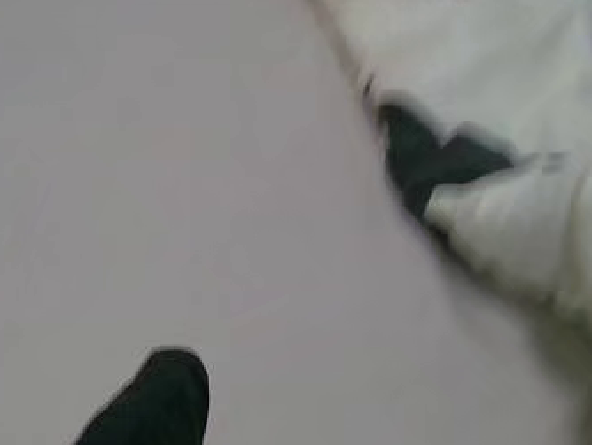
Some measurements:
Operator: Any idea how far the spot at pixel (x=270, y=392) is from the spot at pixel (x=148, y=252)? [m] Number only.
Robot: 0.146
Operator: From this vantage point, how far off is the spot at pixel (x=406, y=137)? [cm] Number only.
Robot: 51.8
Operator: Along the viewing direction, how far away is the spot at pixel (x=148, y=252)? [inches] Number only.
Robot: 20.4
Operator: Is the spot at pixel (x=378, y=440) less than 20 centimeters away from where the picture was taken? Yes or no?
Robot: No
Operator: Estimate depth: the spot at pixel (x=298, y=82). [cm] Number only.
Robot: 63.7
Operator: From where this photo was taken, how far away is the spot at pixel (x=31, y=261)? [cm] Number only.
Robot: 51.9
